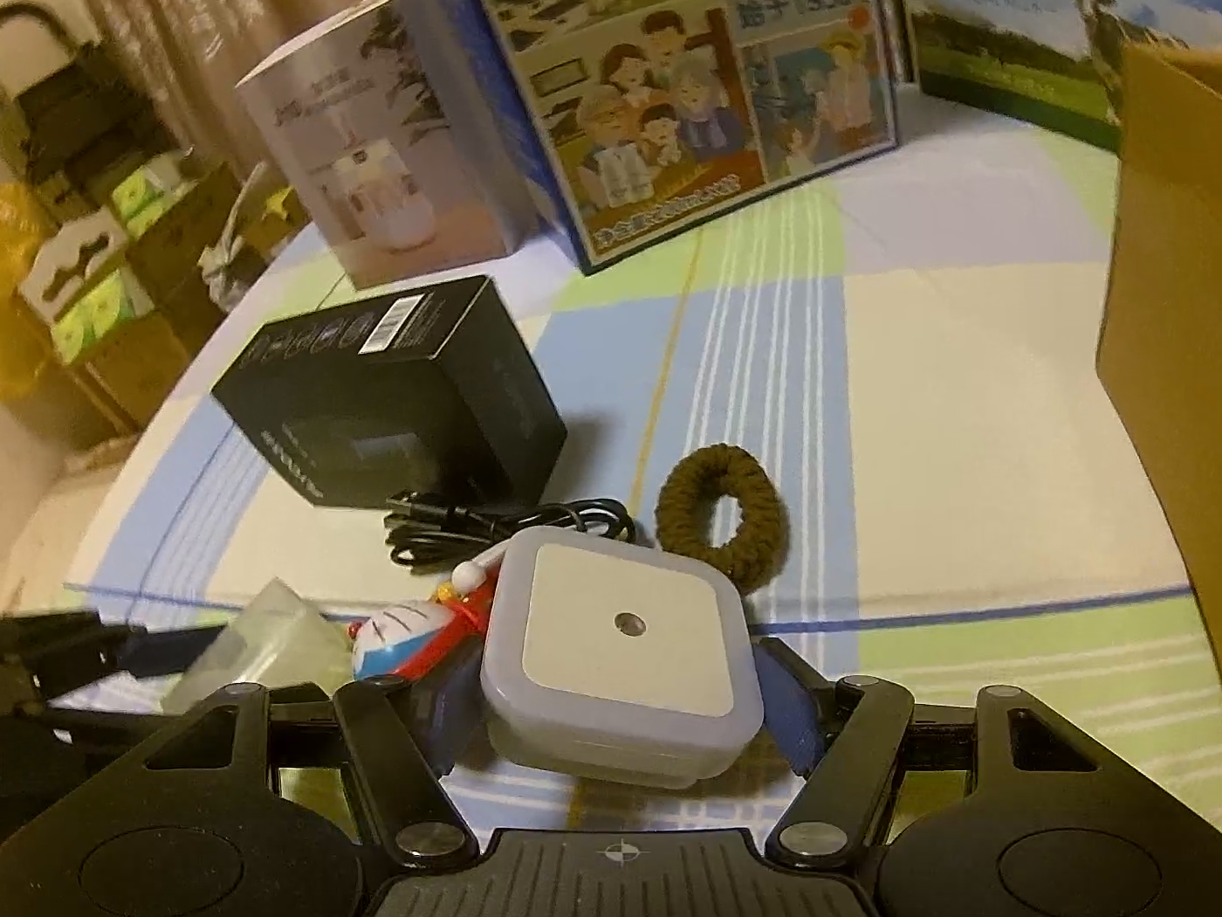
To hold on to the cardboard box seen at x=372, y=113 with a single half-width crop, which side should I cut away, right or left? right
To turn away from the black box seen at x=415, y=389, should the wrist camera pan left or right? right
